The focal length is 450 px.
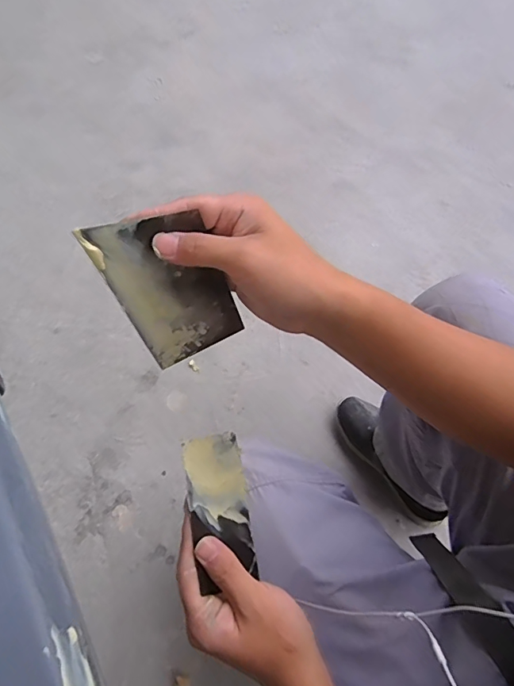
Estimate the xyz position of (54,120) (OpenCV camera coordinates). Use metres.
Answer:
(-0.485, -0.537, 1.081)

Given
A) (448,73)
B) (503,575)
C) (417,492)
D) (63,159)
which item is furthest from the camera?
(448,73)

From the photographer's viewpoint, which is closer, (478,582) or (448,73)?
(478,582)

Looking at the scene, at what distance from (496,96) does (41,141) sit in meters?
1.25

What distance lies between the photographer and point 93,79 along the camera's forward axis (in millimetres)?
1201

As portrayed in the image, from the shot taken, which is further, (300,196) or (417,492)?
(300,196)

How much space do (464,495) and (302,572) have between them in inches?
7.68

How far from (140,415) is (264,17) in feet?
4.22

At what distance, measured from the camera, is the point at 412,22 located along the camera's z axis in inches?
57.84

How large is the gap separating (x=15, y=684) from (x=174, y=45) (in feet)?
4.74

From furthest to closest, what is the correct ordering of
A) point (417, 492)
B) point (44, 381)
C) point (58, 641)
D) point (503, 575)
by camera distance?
point (44, 381), point (417, 492), point (503, 575), point (58, 641)

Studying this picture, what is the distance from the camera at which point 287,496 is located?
55.1cm

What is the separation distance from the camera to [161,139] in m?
1.12

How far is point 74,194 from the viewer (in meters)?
1.06

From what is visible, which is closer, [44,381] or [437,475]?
[437,475]

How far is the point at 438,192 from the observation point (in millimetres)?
1129

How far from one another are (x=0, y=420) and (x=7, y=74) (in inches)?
45.93

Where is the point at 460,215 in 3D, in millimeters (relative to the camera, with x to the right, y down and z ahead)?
(521, -328, 1112)

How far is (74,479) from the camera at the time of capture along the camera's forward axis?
0.81 m

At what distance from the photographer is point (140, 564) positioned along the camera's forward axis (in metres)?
0.77

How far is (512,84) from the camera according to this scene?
4.299 feet

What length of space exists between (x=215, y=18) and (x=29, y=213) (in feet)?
2.75

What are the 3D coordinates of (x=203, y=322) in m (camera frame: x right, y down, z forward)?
(-0.041, -0.017, 0.355)
